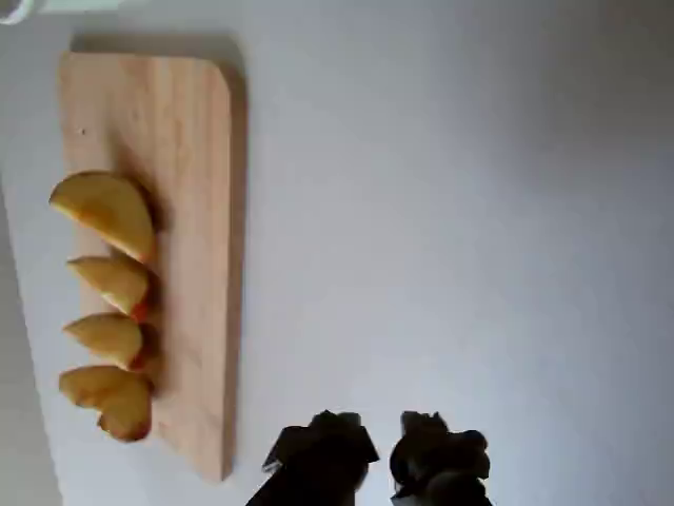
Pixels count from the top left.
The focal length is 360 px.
- Give me the range from the camera to the spot at (x=19, y=433). (Unit: cm) Reply in plain English.
- Approximately 44.5 centimeters.
- the spot at (x=154, y=417) further from lens than the cutting board seen at (x=190, y=158)
Reply YES or NO.
- YES
- Calculate the distance from the spot at (x=154, y=417) to the spot at (x=251, y=342). (Unit: cm) Reply in plain English.
- I'd say 12.8 centimeters.
- The spot at (x=608, y=180) — depth? (Unit: cm) Reply in plain English.
- 9.8 centimeters or so.
- How far is the spot at (x=251, y=342) from me, looking through this camera? (Unit: cm) Reply in plain English.
- Its depth is about 19.5 centimeters.
- For the log: distance between the cutting board seen at (x=190, y=158) and the spot at (x=608, y=180)? (Unit: cm) Reply in plain English.
- 16.2 centimeters
- How far is the spot at (x=299, y=147) to the spot at (x=19, y=433)? (Unit: cm) Reply in plain English.
- Roughly 52.1 centimeters.
- Who is nearer to the camera, the spot at (x=299, y=147) or the spot at (x=201, y=421)? Reply in plain English.
- The spot at (x=299, y=147) is the nearer one.
